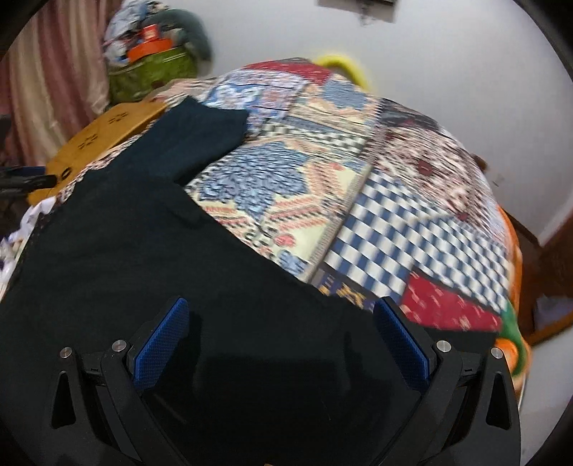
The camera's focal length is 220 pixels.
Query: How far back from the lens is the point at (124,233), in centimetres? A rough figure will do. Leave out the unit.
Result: 15
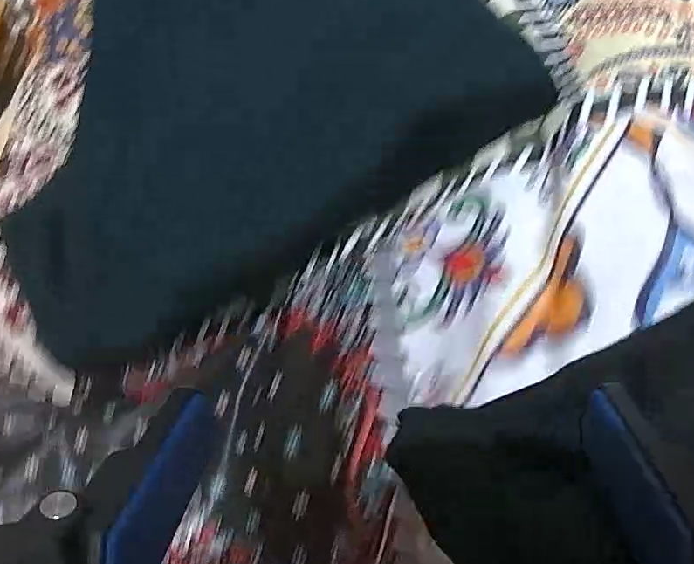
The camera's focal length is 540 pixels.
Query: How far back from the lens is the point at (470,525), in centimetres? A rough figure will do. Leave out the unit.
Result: 11
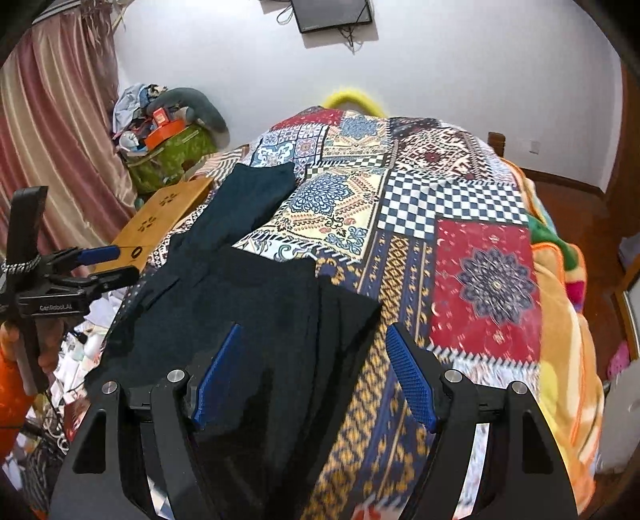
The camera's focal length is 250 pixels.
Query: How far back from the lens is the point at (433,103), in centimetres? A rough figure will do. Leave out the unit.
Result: 107
